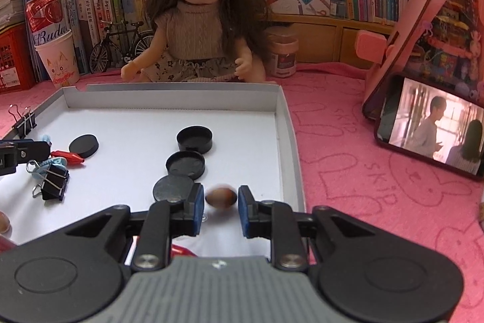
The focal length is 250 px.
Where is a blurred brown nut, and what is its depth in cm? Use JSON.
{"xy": [221, 197], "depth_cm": 17.0}
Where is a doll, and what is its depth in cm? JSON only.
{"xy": [205, 17], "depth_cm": 31.4}
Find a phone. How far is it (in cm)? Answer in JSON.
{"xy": [434, 131], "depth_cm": 19.0}
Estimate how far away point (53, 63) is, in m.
0.364
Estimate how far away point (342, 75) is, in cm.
38.2
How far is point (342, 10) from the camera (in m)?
0.359
